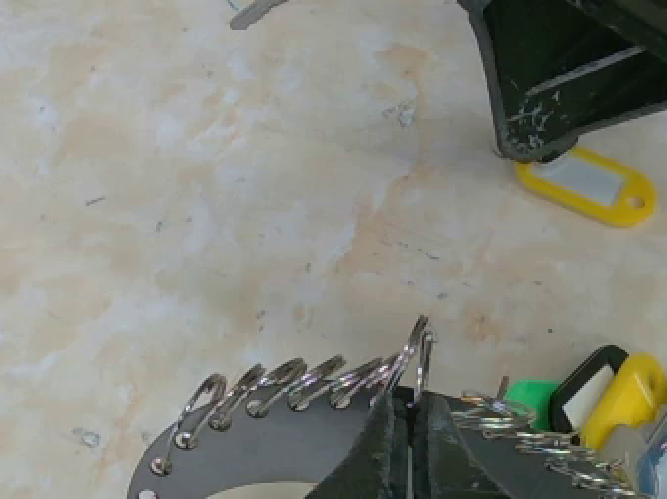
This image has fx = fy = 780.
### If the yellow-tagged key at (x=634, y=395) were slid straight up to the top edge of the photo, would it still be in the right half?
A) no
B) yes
B) yes

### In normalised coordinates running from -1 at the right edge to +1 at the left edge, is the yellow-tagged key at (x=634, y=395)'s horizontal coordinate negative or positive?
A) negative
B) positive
A) negative

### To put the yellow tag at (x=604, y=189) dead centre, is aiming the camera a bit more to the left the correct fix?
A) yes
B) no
B) no

